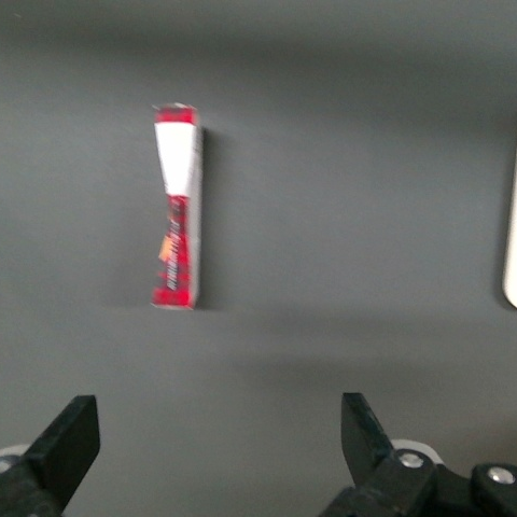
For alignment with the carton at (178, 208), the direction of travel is left.
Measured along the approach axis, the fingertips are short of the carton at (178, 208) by 11 inches.
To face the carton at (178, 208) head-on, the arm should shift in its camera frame up.
